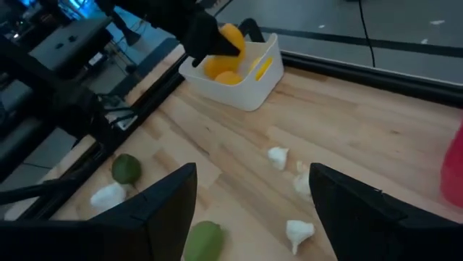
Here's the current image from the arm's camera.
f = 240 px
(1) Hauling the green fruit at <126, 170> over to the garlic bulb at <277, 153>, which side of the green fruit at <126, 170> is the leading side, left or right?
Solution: right
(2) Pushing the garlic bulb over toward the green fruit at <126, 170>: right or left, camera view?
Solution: left
